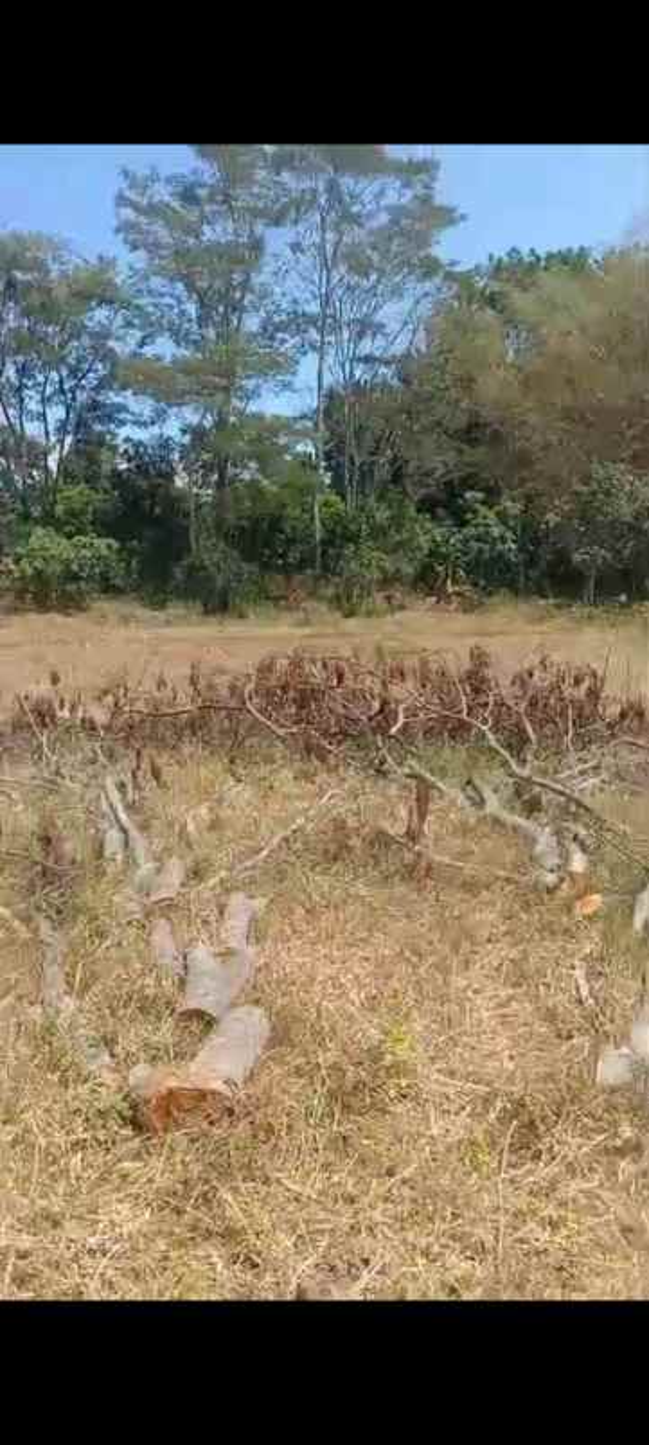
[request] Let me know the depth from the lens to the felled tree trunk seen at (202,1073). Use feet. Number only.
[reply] 15.0
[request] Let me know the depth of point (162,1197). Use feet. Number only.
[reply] 13.7
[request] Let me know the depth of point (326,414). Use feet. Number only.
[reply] 16.3
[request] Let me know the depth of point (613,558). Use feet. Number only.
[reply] 17.4
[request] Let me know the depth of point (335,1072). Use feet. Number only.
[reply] 15.6
